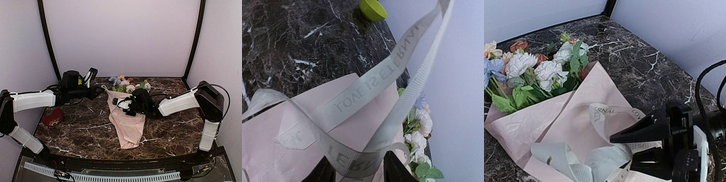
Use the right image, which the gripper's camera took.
Q: Which sits in front relative to the camera, point (590, 50) or point (487, 119)?
A: point (487, 119)
Q: In terms of distance from the camera, does point (543, 134) exceed the ribbon at pixel (608, 113)?
A: No.
Q: What's the z-distance of point (689, 128) from the camera? Use metres. Just the number.
A: 0.194
Q: What's the difference between how far point (596, 94) is and how far point (635, 162) is from the camera? Use metres. Just the number.
A: 0.132
Q: depth from camera for point (574, 94)
Use metres. Just the number.
A: 0.322
